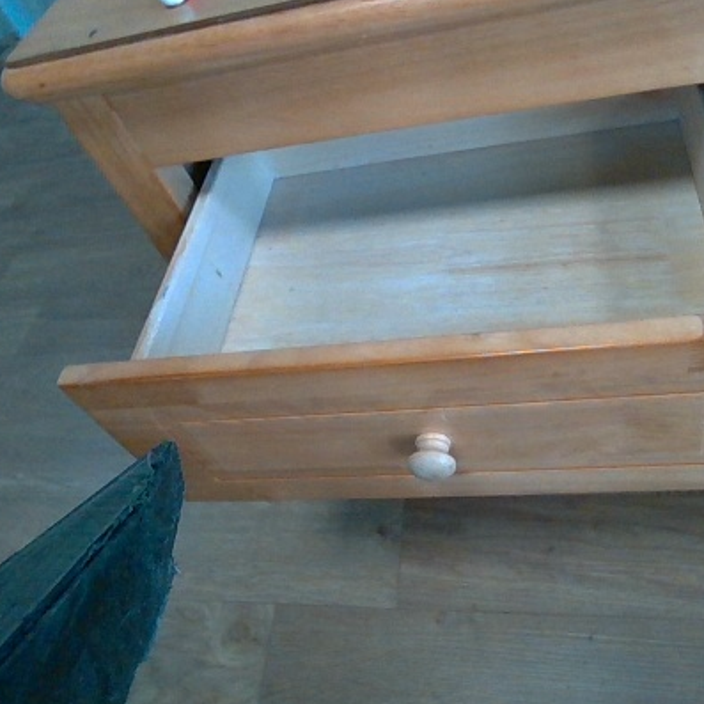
**Which way should the gripper drift, right or left, to steer clear of the drawer at column 538, row 297?**
left

**If the left and right halves of the photo were swapped, would the part of the drawer at column 538, row 297 end up in the right half?**
no

